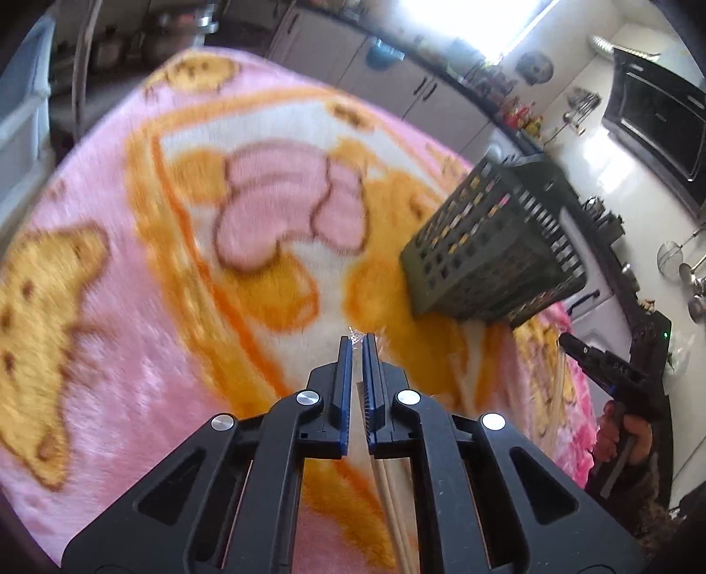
the blanket seen at (132, 309) depth (from camera) (inches): 4.3
measured depth of the point at (332, 283) (inches): 7.4
the blanket seen at (132, 309) / the point at (217, 345) distance (inches): 2.1
the point at (224, 496) camera range (inches): 1.7
the point at (217, 345) range from camera (inches): 5.0
3D distance between the point at (224, 496) and the point at (388, 227) (inches): 9.7
